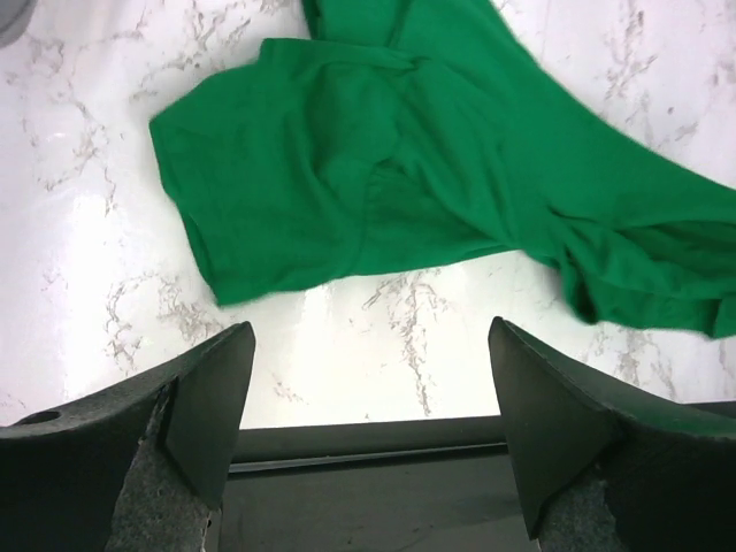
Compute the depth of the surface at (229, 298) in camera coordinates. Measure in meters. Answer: 0.295 m
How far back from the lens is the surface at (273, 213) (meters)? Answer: 0.301 m
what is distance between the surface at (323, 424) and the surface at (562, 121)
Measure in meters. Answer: 0.313 m
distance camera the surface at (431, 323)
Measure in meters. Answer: 0.366 m
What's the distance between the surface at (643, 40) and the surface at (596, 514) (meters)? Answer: 0.490 m
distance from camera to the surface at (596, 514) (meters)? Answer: 0.079 m
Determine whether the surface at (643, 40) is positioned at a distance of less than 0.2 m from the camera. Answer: Nope
